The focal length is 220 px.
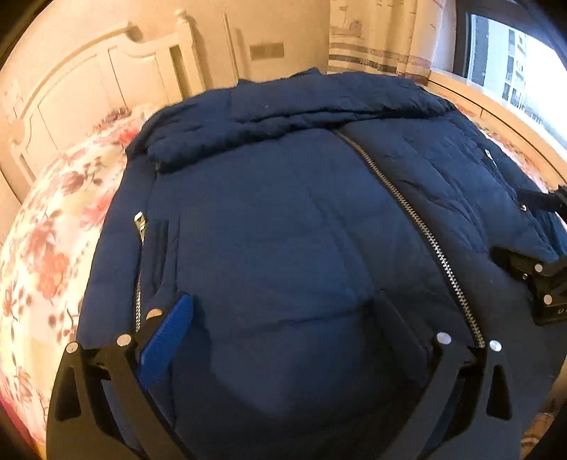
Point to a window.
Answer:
(514,71)

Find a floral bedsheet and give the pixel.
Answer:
(53, 230)

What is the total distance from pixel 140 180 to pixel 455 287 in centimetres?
28.4

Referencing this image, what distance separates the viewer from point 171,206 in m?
0.161

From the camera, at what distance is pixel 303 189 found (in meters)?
0.150

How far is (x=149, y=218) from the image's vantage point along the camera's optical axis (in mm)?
156

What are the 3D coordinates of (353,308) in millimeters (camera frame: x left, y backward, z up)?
(-33, -96, -36)

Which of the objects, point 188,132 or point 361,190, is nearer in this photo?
point 361,190

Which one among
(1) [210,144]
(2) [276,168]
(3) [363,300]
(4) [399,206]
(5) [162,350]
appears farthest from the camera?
(1) [210,144]

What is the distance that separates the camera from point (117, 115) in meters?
0.642

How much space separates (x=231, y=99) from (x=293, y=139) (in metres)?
0.114

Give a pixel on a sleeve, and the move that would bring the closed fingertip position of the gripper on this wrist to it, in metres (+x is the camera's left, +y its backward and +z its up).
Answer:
(284, 117), offset (-0.001, -0.077, 0.156)

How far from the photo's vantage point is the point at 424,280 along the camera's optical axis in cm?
9.8

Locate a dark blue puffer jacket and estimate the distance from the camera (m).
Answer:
[284,212], 0.138 m

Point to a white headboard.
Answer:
[89,88]

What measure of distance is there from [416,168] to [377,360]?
149mm

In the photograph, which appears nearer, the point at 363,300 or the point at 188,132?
the point at 363,300

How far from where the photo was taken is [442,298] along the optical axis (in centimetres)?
9.0

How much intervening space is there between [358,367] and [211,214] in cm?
12.9

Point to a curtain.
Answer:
(383, 35)

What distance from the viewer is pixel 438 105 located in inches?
8.27

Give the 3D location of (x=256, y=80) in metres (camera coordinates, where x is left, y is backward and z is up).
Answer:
(0.138, -0.948, 0.802)

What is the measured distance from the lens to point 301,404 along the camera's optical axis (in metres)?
0.072
